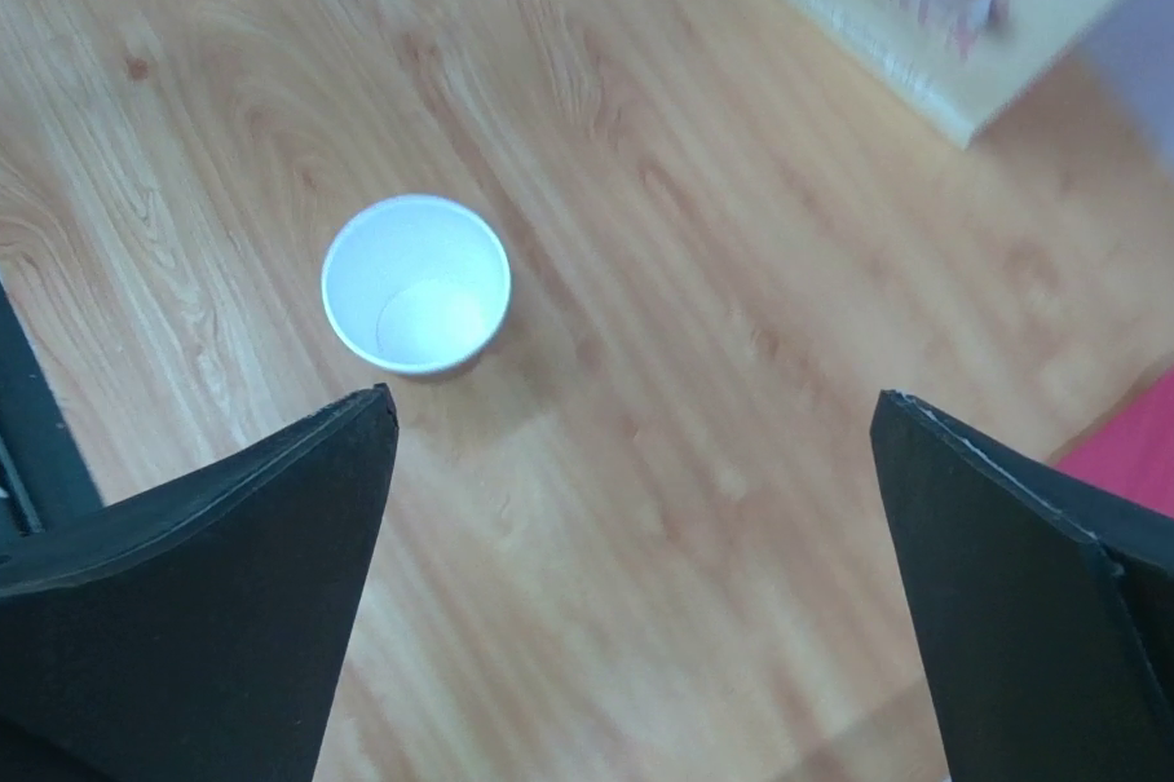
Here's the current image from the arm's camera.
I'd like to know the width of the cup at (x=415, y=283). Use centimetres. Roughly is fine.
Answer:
about 9 centimetres
